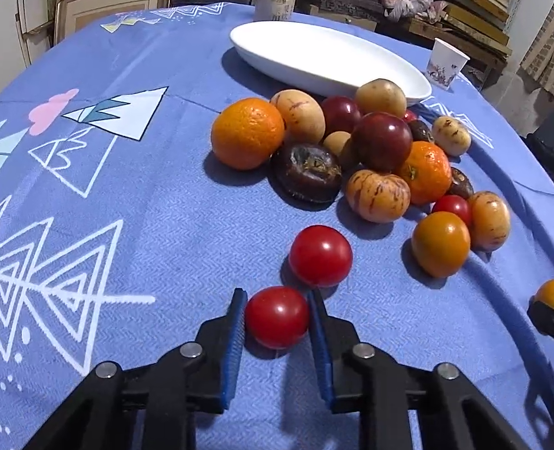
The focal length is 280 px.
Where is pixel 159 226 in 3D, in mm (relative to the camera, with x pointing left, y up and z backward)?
(65, -1, -146)

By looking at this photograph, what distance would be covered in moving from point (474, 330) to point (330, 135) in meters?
0.165

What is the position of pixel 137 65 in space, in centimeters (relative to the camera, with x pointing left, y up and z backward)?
(16.7, 19.2, -26.8)

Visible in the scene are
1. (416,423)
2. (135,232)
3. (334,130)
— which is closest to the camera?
(416,423)

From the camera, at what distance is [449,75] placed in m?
0.374

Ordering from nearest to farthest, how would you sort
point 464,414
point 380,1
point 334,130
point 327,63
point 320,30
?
point 464,414 → point 334,130 → point 327,63 → point 320,30 → point 380,1

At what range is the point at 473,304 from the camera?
14.6cm

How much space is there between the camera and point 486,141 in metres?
0.301

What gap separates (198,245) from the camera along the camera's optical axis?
144 mm

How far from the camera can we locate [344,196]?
0.597 ft

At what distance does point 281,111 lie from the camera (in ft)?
0.574

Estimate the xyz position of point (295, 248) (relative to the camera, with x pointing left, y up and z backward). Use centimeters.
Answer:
(-0.8, -1.1, -13.2)

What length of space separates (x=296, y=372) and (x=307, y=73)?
22.4 cm

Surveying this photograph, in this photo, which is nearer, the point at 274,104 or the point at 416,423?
the point at 416,423

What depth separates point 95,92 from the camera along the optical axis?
0.738 feet

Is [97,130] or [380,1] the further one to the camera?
[380,1]

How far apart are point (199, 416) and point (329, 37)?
0.482 meters

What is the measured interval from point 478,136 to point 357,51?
22.0cm

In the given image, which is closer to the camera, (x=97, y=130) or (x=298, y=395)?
(x=298, y=395)

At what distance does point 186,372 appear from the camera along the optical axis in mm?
66

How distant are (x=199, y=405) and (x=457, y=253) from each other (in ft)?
0.483

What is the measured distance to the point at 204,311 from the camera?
0.403 ft

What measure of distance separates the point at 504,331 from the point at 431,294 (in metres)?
0.071
